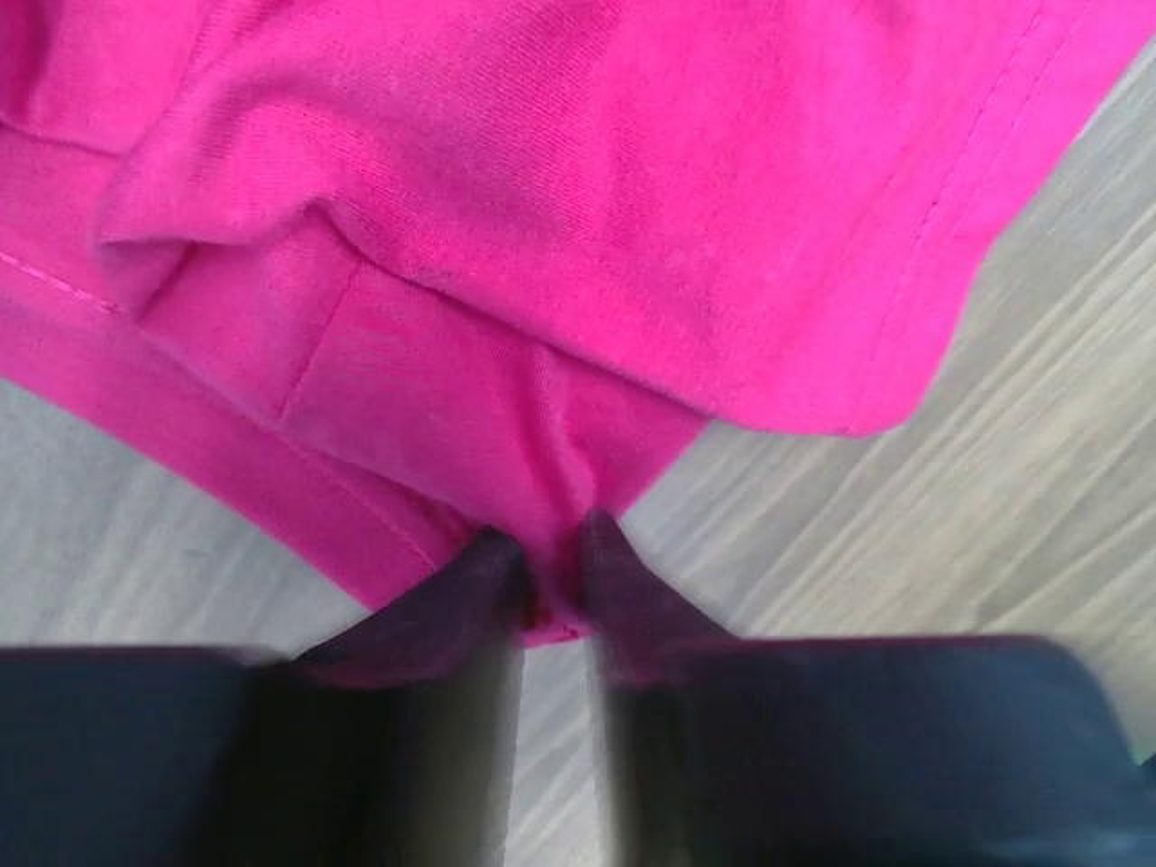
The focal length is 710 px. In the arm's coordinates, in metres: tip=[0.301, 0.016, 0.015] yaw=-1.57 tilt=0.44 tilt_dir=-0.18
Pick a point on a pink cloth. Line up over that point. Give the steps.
Pink cloth: at (416, 271)
Going straight down, the gripper lands at: (555, 520)
Offset right in the image ≈ -0.022 m
Offset up in the image ≈ 0.055 m
Image right, in the arm's axes = (cos(yaw), sin(yaw)) = (cos(-1.57), sin(-1.57)) = (0.001, -1.000)
Image up, in the arm's axes = (-sin(yaw), cos(yaw)) = (1.000, 0.001)
Move = offset right × image right + offset up × image up = -0.022 × (0.001, -1.000) + 0.055 × (1.000, 0.001) = (0.055, 0.022) m
Target = tip + move = (0.301, 0.016) + (0.055, 0.022) = (0.356, 0.038) m
Length of the move = √(0.055² + 0.022²) = 0.059 m
Lined up already (within 0.02 m)? 0.059 ≥ 0.02, so no
